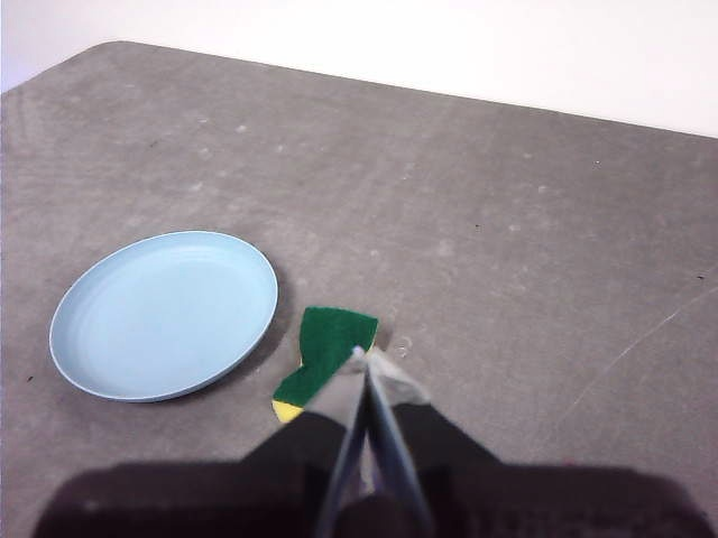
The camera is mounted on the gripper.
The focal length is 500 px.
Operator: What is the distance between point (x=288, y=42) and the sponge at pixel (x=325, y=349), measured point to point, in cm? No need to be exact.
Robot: 62cm
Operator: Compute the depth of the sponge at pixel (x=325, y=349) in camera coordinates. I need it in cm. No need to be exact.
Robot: 42cm
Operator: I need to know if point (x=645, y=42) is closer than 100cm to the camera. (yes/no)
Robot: Yes
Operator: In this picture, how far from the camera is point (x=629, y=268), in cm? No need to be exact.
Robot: 52cm
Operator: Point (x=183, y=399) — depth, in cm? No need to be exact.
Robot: 42cm
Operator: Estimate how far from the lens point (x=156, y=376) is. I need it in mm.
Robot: 434mm
